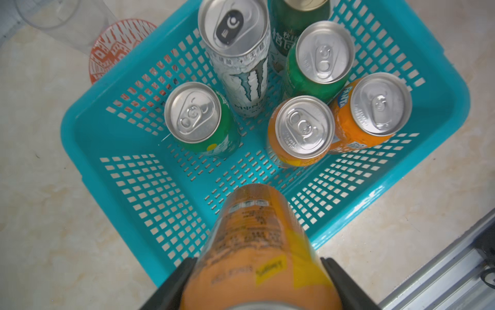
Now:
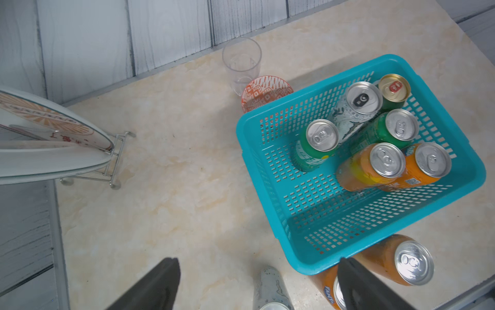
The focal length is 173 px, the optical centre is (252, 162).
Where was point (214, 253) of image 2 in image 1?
[136, 290]
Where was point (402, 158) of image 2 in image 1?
[330, 117]
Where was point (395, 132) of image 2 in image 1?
[316, 70]
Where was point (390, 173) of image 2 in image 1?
[314, 147]
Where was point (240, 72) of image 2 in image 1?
[58, 29]
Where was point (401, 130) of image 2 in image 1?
[325, 64]
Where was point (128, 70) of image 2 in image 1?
out of view
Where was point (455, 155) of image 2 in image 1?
[422, 80]
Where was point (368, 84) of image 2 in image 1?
out of view
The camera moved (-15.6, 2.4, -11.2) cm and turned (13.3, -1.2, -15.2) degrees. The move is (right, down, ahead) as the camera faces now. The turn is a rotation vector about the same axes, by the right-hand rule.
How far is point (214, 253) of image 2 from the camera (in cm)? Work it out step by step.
Match in image 1: (136, 290)
Lens distortion: small, but non-square pixels can throw off triangulation
Depth ≈ 34.7 cm
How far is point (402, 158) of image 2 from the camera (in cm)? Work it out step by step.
Match in image 1: (330, 117)
Lens distortion: small
With the camera's turn undone = (330, 117) rotated by (-13.3, 1.2, 15.2) degrees = (337, 179)
Shift in x = 337 - 402 = -65 px
Pixels from centre = 337 - 252 = 85 px
Depth = (focal length × move right - pixels from centre × move ahead) / shift = (173 × (-15.6) - 85 × (-11.2)) / (-65) = (-2698.8 - (-952)) / (-65) = -1746.8 / (-65) = 26.9 cm
